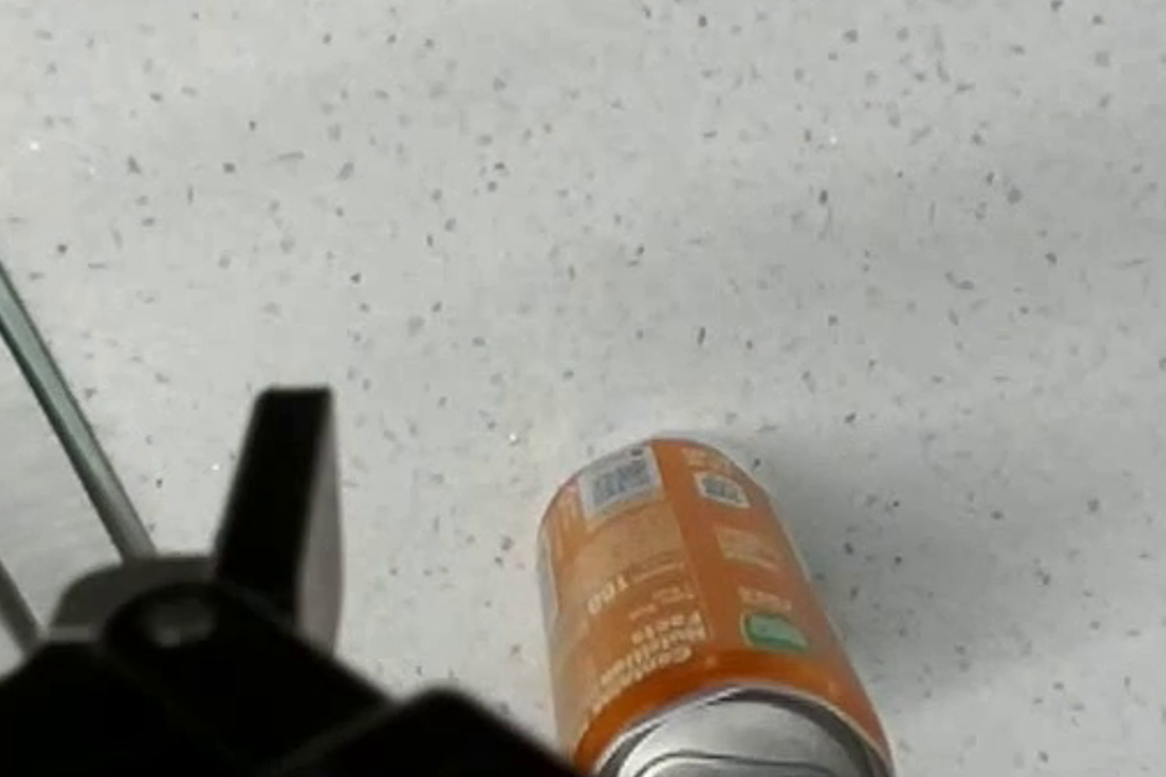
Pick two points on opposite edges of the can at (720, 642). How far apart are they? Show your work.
Actual size ≈ 5.4 cm
Endpoints: (557, 721), (818, 595)
Apparent size = √((818 − 557)² + (721 − 595)²) = 290 px
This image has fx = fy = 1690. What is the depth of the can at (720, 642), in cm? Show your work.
Depth = focal length × actual size ÷ apparent size = 1690 × 5.4 ÷ 290 = 31.5 cm
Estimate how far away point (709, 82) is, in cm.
35.5
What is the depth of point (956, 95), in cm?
35.8
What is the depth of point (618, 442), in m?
0.376
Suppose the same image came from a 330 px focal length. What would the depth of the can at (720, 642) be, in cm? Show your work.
Depth = focal length × actual size ÷ apparent size = 330 × 5.4 ÷ 290 = 6.1 cm
